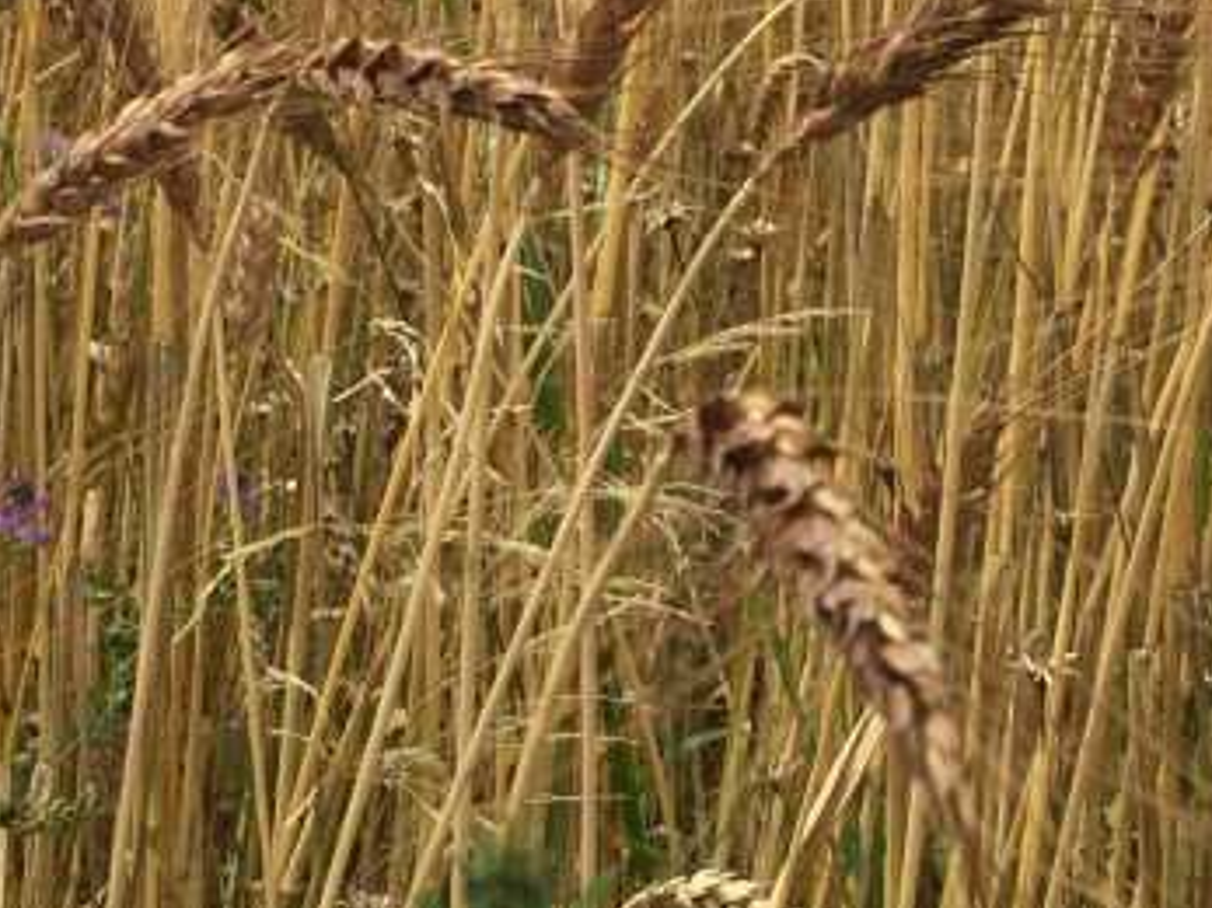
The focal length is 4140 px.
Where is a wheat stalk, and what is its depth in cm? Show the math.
Location: (833, 574)
Endpoints: (724, 396), (955, 815)
Span in pixels = sqrt((955 - 724)**2 + (815 - 396)**2) = 478 px
Real span ~ 5.6 cm
Distance = focal length * real span / span in pixels = 4140 * 5.6 / 478 = 48.5 cm
